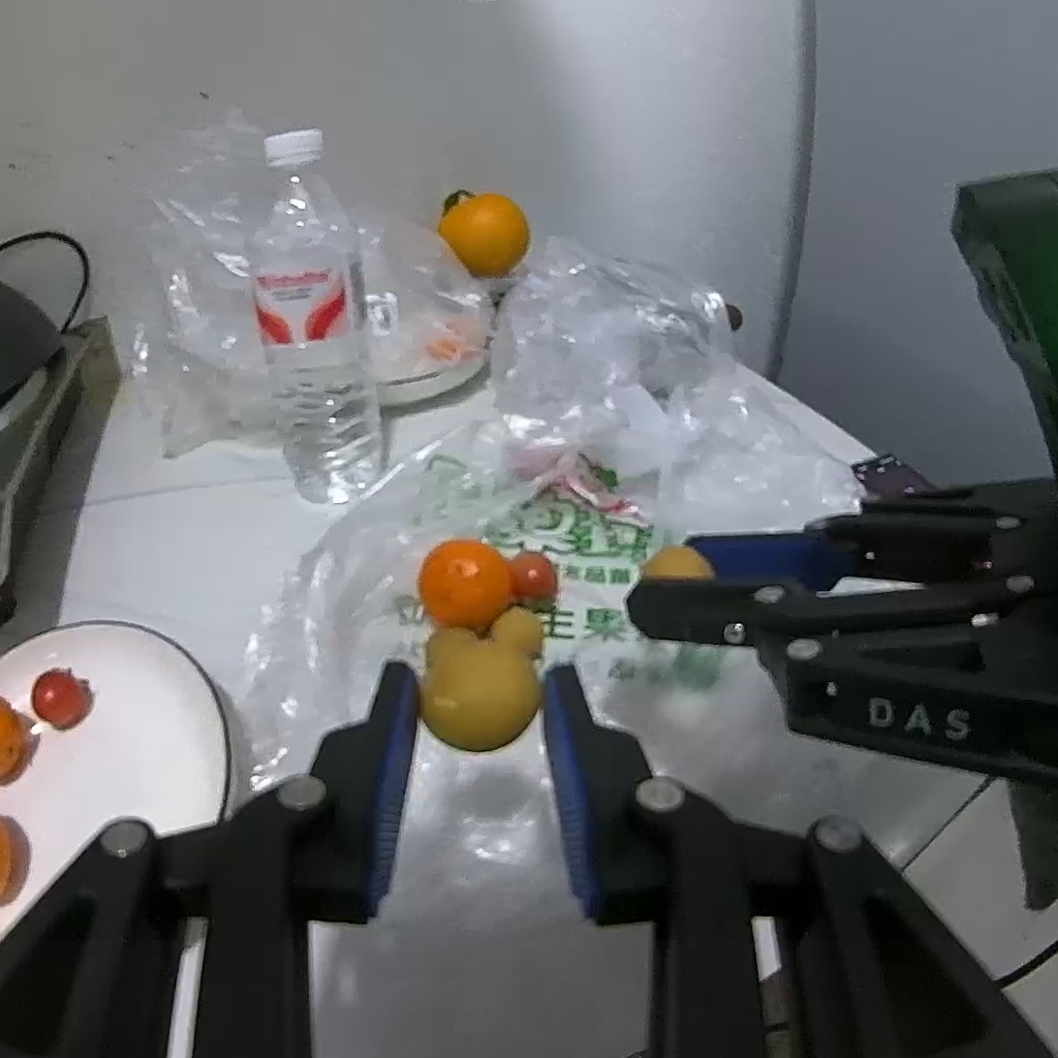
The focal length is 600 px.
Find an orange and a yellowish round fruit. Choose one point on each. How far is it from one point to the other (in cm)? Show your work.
Orange: pixel (466, 579), depth: about 26.3 cm
Yellowish round fruit: pixel (482, 698), depth: about 11.8 cm
Gap in the image plane: about 1.4 cm
Depth gap = 26.3 - 11.8 = 14.5 cm
Distance = sqrt(gap in the image plane^2 + depth gap^2) = sqrt(1.4^2 + 14.5^2) = 14.6 cm
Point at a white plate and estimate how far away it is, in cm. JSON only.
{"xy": [148, 755], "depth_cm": 21.9}
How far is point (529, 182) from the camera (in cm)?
62.6
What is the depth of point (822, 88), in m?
0.43
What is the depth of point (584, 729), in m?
0.10
